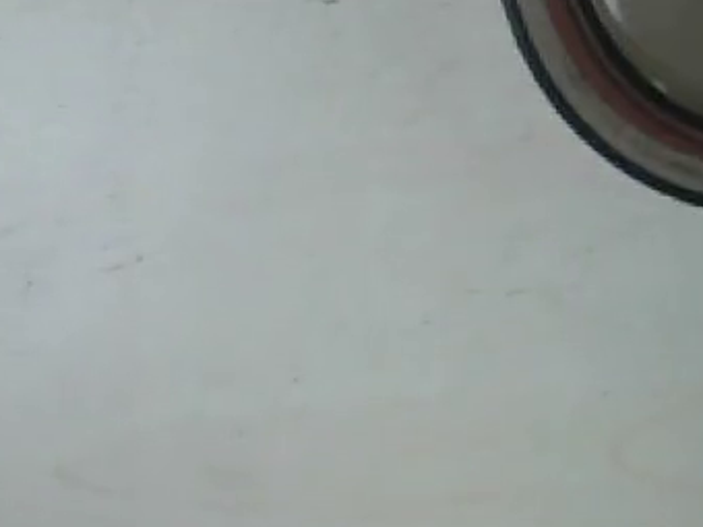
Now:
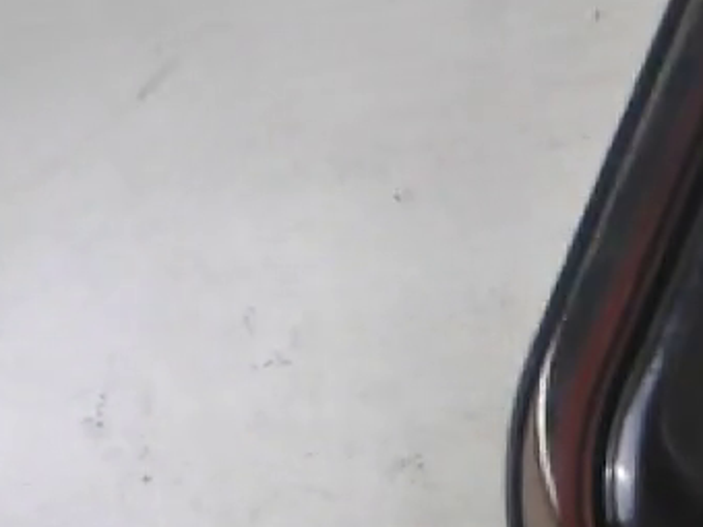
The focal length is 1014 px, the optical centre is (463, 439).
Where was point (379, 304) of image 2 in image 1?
out of view
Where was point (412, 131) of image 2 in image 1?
out of view
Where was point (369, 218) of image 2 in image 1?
out of view
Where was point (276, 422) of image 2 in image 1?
out of view
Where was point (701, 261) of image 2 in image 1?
out of view
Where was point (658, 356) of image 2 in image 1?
out of view
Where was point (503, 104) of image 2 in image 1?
out of view
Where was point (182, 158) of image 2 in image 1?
out of view
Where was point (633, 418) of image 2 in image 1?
out of view
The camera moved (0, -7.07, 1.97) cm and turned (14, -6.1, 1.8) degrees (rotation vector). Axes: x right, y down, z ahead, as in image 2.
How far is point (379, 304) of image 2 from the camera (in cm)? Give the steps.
Match in image 1: out of view, so can't triangulate
Estimated depth ≈ 19.6 cm
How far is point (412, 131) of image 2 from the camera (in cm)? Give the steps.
Match in image 1: out of view, so can't triangulate
Estimated depth ≈ 19.6 cm
